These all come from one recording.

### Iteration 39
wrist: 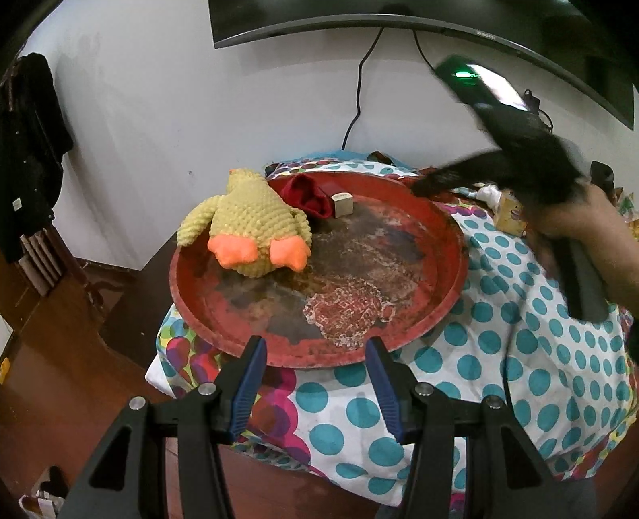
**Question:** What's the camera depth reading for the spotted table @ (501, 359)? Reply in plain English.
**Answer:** The spotted table @ (501, 359) appears at a camera distance of 16.2 cm.

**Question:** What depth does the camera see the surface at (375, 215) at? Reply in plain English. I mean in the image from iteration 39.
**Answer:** The surface at (375, 215) sits 34.5 cm from the camera.

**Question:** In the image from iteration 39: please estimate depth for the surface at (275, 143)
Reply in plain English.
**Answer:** The surface at (275, 143) lies at roughly 54.0 cm from the camera.


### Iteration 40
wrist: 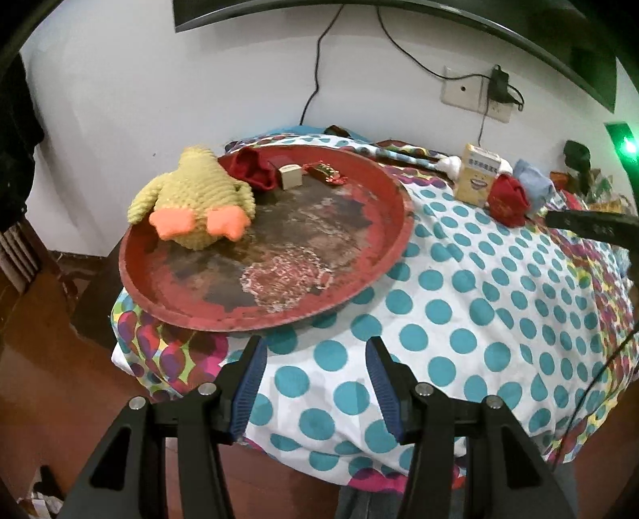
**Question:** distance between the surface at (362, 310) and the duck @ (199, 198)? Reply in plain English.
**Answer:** Measured in 3D, the distance from the surface at (362, 310) to the duck @ (199, 198) is 18.2 cm.

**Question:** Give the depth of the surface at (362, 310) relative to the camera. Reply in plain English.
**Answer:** The surface at (362, 310) has a depth from the camera of 19.7 cm.

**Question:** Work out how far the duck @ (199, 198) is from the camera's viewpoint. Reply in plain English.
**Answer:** The distance between the camera and the duck @ (199, 198) comes out to 21.3 cm.

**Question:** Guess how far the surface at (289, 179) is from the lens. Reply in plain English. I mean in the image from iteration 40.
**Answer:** The surface at (289, 179) lies at roughly 32.6 cm from the camera.

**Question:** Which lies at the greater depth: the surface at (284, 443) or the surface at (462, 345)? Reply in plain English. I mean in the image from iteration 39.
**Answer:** Of the two, the surface at (284, 443) and the surface at (462, 345), the farther is the surface at (462, 345).

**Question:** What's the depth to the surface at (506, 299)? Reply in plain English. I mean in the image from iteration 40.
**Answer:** Measured from the camera, the surface at (506, 299) is 19.7 cm away.

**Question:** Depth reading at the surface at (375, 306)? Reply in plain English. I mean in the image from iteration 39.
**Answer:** The depth of the surface at (375, 306) is 22.3 cm.

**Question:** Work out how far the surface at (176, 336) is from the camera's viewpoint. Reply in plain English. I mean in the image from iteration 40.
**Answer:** The range from the camera to the surface at (176, 336) is 17.8 cm.

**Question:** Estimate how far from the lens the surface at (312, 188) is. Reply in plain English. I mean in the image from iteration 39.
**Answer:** The surface at (312, 188) sits 30.2 cm from the camera.

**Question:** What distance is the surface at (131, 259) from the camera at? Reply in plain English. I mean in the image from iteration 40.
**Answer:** The z-distance from the camera to the surface at (131, 259) is 20.7 cm.

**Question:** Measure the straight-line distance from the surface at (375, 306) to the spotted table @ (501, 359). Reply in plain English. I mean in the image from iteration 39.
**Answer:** distance from the surface at (375, 306) to the spotted table @ (501, 359) is roughly 13.3 cm

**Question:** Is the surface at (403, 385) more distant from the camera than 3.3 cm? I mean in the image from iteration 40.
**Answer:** Yes

